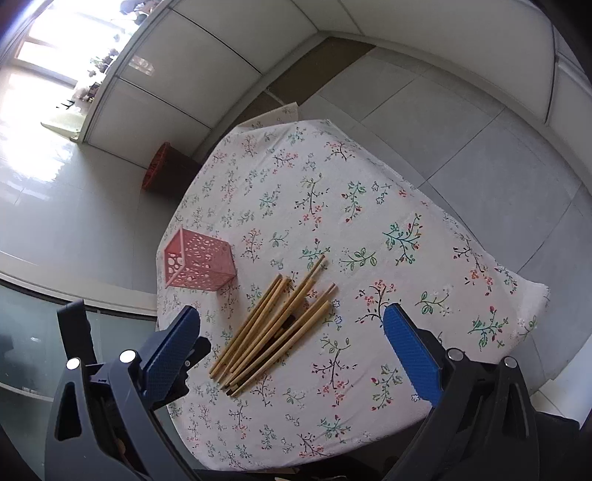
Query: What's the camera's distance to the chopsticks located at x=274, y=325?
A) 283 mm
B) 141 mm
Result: A
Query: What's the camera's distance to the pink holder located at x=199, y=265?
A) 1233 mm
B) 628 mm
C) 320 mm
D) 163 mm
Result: C
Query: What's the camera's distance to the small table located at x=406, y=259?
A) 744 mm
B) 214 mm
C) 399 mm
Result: B
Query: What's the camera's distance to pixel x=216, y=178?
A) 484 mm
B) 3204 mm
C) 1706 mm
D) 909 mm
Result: A
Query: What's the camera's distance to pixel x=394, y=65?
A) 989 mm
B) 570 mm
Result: B
